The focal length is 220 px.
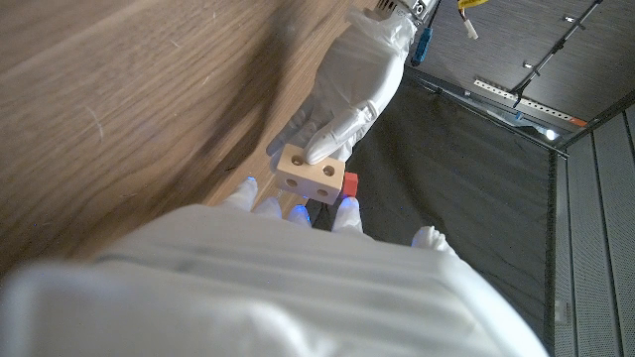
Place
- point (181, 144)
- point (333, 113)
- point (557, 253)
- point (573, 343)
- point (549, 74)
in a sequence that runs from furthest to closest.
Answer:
point (549, 74)
point (573, 343)
point (557, 253)
point (333, 113)
point (181, 144)

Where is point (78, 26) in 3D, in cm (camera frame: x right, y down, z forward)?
(-12.4, -7.6, 11.3)

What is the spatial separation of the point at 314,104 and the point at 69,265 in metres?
0.248

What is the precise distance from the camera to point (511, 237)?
758 millimetres

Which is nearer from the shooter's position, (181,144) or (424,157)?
(181,144)

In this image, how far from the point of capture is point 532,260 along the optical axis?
728mm

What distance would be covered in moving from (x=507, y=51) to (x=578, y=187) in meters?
1.027

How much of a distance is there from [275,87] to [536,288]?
3.059 feet

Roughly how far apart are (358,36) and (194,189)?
23.4cm

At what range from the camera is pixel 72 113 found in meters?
0.125

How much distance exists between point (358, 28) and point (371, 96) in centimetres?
7.5

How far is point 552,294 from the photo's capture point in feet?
2.249

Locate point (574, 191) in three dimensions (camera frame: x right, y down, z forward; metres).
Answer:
(1.744, 0.037, 1.518)

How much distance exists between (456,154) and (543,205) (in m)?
0.341

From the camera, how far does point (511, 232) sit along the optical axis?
766 millimetres

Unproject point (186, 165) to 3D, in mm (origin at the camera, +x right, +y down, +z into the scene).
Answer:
(-130, -19, 212)

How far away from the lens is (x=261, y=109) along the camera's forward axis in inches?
11.24

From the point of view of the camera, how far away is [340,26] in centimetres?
40.1

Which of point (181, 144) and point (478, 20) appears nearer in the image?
point (181, 144)

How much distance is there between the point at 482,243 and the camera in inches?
29.15

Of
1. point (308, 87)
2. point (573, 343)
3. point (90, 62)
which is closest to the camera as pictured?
point (90, 62)

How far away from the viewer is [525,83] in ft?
5.538

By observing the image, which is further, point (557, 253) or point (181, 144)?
point (557, 253)
